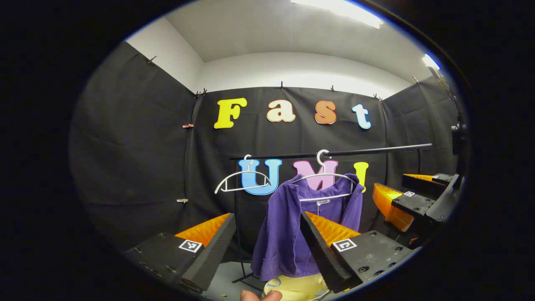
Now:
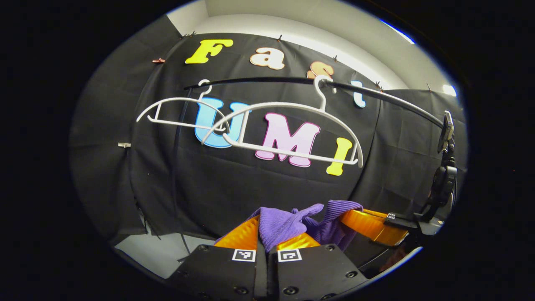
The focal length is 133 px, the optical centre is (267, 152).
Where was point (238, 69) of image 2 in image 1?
[260, 129]
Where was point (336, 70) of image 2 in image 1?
[337, 102]
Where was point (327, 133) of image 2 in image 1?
[344, 162]
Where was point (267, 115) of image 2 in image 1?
[294, 164]
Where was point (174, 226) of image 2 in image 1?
[232, 257]
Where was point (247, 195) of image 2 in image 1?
hidden
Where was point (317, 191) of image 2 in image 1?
hidden
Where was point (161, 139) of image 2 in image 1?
[214, 192]
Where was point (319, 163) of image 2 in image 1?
hidden
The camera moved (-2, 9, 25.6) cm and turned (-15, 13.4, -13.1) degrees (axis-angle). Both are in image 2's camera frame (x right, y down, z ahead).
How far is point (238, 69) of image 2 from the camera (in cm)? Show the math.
In image 1: (260, 129)
Lens distortion: too large to triangulate
Depth: about 68.0 cm
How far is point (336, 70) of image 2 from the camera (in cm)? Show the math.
In image 1: (337, 102)
Lens distortion: too large to triangulate
Depth: about 77.6 cm
